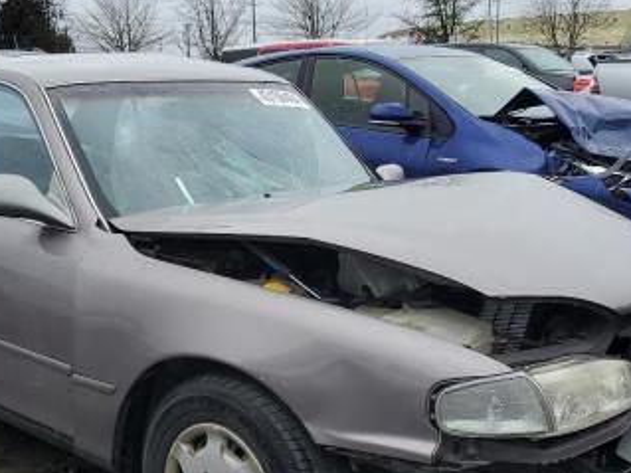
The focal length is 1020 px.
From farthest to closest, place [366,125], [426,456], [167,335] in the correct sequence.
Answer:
1. [366,125]
2. [167,335]
3. [426,456]

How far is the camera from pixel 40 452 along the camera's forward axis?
4.18 m

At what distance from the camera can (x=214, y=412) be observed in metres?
2.84

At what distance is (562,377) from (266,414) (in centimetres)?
78

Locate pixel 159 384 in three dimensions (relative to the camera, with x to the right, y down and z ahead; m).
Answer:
(-0.48, 0.46, 3.11)

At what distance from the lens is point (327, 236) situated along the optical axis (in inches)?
114

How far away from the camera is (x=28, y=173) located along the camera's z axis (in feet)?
11.9

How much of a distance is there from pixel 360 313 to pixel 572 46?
53.3 meters

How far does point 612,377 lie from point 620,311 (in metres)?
0.18

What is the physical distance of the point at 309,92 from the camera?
7928 mm

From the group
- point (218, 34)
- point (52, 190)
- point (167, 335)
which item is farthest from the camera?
point (218, 34)

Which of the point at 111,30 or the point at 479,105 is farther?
the point at 111,30

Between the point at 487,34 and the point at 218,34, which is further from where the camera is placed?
the point at 487,34

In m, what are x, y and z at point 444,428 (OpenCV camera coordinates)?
(0.31, 0.46, 2.46)

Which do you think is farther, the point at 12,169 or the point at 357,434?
the point at 12,169

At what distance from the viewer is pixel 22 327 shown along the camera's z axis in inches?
135

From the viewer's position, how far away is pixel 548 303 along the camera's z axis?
116 inches

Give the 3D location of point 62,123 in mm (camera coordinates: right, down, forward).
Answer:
(-888, -395, 3589)

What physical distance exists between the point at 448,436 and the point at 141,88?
2.03m

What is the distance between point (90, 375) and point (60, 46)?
149 ft

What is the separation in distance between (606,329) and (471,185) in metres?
0.89

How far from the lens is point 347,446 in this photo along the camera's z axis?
102 inches

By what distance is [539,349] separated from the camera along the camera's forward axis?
2.85 m
